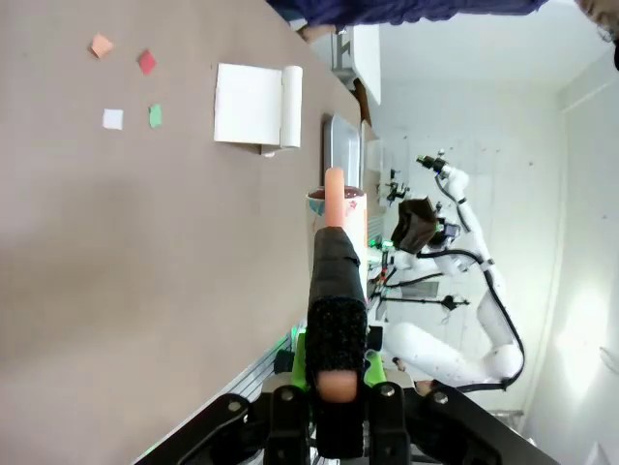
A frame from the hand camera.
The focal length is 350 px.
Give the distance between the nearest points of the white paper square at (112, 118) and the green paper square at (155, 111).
39 millimeters.

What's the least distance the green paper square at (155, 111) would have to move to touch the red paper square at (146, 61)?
35 millimeters.

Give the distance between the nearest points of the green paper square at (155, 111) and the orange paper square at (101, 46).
76 millimeters.

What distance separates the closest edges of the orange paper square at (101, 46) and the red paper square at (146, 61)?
42 millimeters.

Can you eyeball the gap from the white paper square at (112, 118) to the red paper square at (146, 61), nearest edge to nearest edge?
52 millimeters.

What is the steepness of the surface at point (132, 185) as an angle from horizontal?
0°.

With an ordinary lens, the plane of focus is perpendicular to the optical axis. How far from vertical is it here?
19°.

